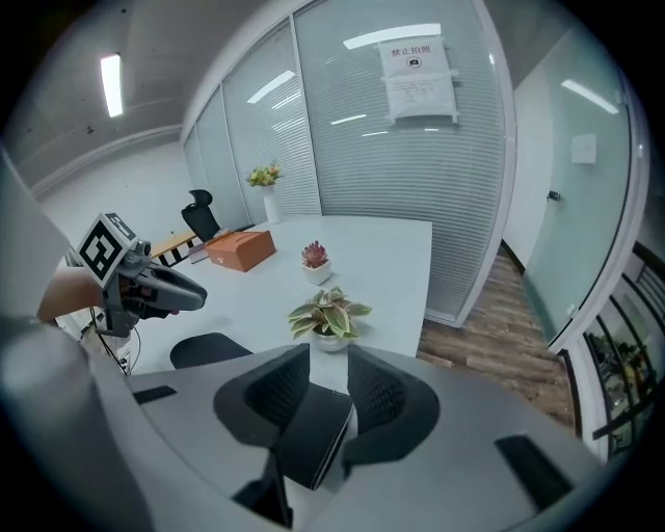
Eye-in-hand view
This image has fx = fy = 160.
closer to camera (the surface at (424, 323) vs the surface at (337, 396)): the surface at (337, 396)
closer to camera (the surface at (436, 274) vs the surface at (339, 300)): the surface at (339, 300)
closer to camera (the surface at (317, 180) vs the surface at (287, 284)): the surface at (287, 284)
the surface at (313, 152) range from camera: 92cm
